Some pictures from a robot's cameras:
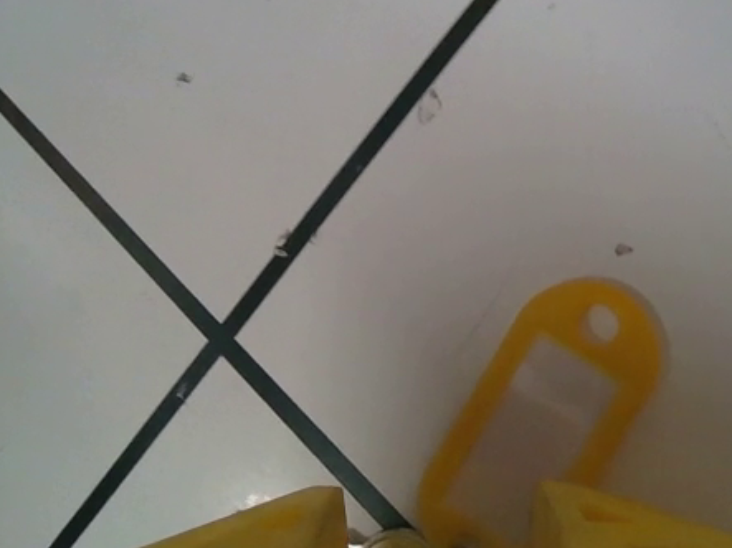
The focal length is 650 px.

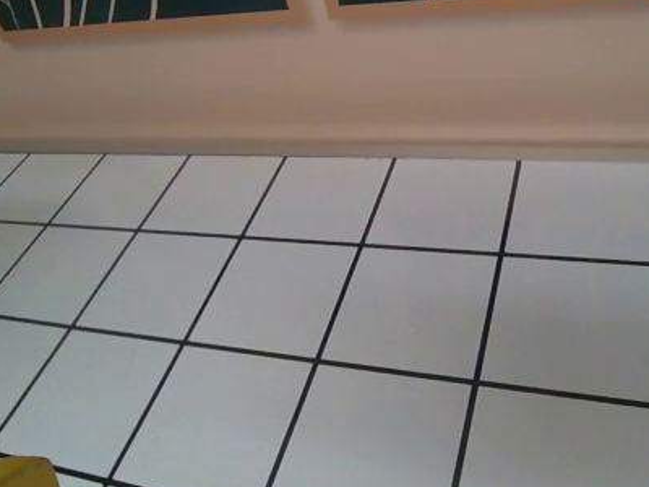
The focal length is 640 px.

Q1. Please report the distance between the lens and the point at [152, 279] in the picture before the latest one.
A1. 13.0 cm

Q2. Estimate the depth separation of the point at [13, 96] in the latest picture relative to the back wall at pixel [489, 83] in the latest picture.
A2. 20.3 cm

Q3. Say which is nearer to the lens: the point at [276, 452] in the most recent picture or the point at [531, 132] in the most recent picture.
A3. The point at [276, 452] in the most recent picture

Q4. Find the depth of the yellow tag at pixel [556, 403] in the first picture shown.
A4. 9.7 cm

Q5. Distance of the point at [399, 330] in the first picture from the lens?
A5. 10.9 cm

